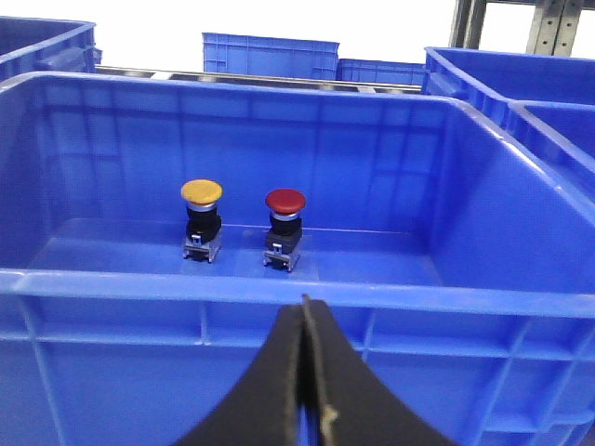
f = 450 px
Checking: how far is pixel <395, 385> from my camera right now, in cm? approx. 19.9 cm
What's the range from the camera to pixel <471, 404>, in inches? approx. 8.2 in
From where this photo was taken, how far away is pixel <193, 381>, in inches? approx. 7.7 in
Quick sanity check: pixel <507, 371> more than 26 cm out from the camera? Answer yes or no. no
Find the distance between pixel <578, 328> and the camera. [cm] approx. 18.6 cm
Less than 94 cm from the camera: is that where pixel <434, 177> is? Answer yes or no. yes
